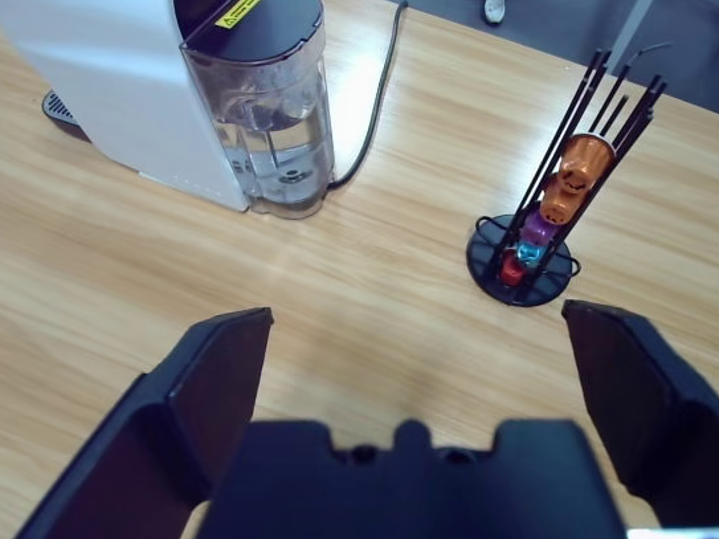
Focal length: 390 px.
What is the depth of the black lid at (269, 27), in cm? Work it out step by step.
Real size ≈ 7.9 cm
Endpoints: (200, 27), (317, 27)
Apparent size = 317 − 200 = 117 px
Depth = focal length × real size / apparent size = 390 × 7.9 / 117 = 26.3 cm
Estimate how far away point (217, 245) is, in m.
0.39
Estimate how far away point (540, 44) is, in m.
1.80
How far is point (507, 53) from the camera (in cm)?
55.2
